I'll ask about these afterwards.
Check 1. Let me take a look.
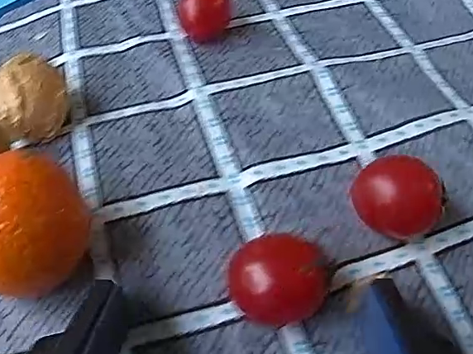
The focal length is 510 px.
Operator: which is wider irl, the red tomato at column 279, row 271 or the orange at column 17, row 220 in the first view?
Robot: The orange
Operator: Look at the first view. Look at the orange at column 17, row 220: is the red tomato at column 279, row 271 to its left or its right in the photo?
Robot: Right
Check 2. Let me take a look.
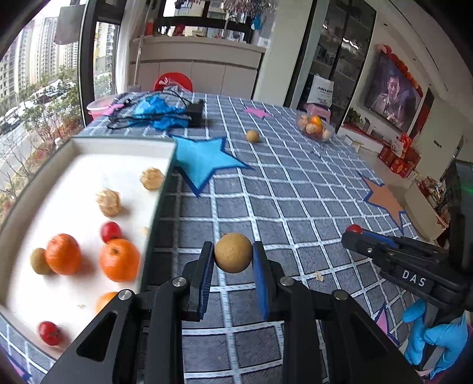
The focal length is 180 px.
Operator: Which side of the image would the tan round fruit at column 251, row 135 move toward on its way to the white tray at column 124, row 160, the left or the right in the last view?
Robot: Left
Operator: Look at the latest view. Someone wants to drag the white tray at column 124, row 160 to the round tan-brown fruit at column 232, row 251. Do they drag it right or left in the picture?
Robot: Right
